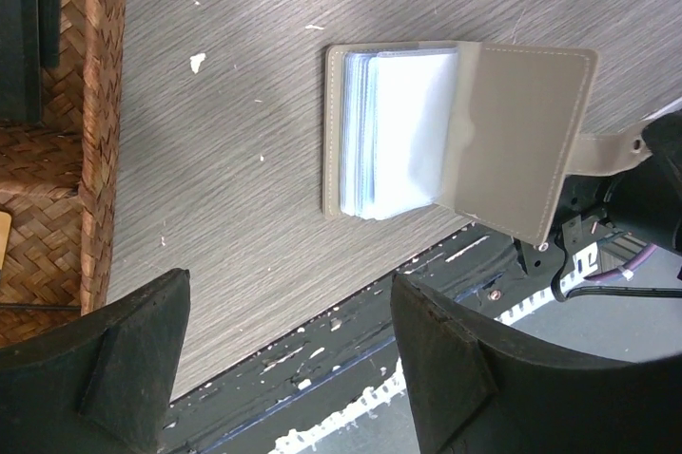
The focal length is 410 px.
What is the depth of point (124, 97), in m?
0.209
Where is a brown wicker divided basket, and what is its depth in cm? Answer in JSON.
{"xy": [33, 171], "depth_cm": 15.8}
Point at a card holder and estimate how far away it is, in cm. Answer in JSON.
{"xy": [523, 85], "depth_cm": 20.4}
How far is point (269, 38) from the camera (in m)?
0.215
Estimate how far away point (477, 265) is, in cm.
32.8
